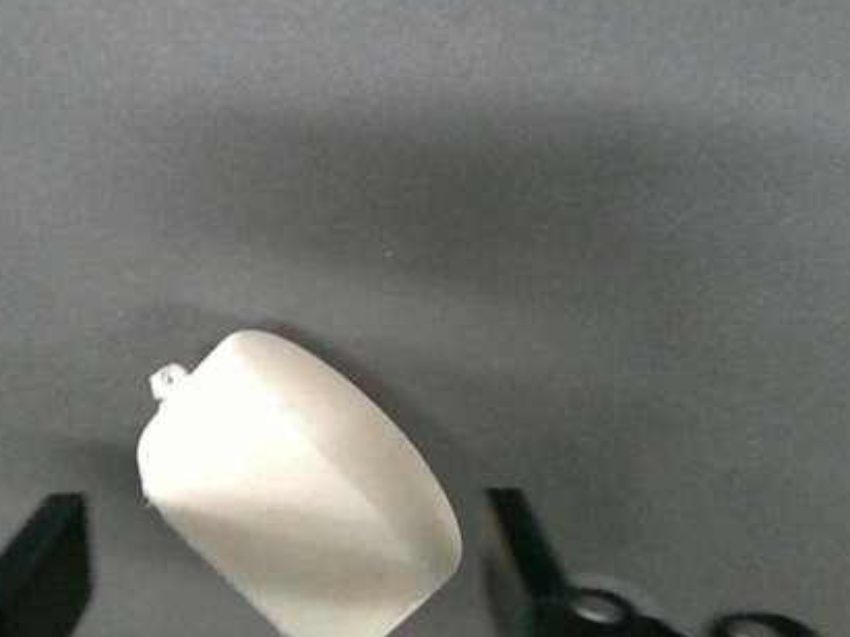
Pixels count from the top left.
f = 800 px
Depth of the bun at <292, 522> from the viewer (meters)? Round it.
Roughly 0.14 m
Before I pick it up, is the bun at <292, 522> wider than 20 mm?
Yes
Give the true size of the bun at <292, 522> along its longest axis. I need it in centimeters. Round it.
Roughly 7 cm
